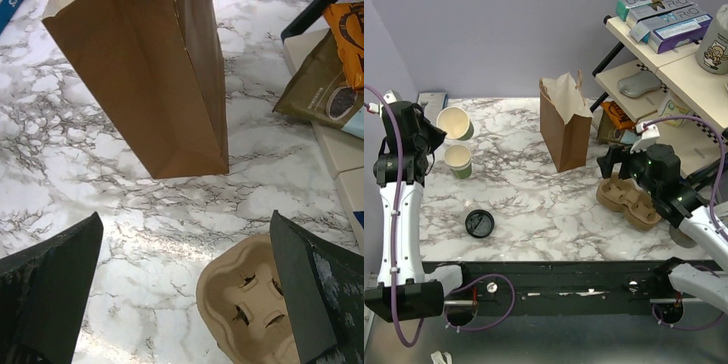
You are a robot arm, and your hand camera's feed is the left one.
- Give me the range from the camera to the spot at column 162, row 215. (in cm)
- Somewhere near 41.5 centimeters.
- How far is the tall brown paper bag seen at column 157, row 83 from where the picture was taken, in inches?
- Roughly 11.0 inches from the viewpoint.
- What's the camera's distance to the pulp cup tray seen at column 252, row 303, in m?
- Roughly 0.296 meters.
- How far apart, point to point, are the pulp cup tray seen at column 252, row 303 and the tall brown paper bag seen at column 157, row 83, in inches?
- Looks like 9.2 inches.
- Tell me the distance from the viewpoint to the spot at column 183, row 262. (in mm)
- Depth: 383 millimeters.
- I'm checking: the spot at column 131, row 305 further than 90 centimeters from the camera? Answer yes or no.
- no
